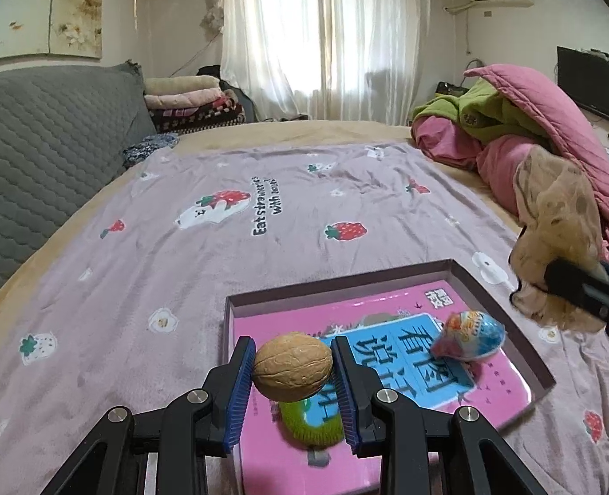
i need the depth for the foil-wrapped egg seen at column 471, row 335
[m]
0.210 metres
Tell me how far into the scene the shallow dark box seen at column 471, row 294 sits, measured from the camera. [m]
0.306 metres
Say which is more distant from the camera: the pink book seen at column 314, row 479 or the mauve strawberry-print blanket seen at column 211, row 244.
The mauve strawberry-print blanket
